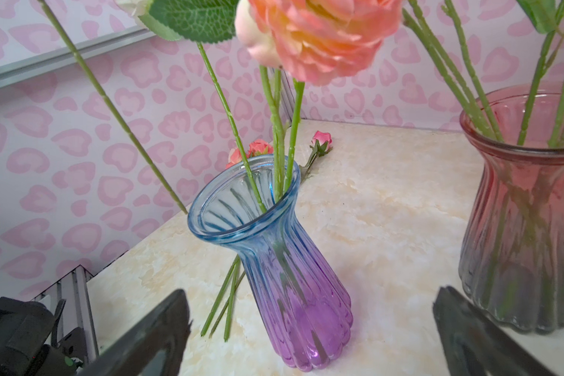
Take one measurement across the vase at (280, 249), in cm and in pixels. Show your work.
Physical size ≈ 22.5 cm
Opposite edges: (225, 170), (346, 343)
Size in the image = √((346 - 225)² + (343 - 170)²) = 211 px
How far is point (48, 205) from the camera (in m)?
0.552
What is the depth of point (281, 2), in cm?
8.3
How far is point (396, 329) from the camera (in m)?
0.297
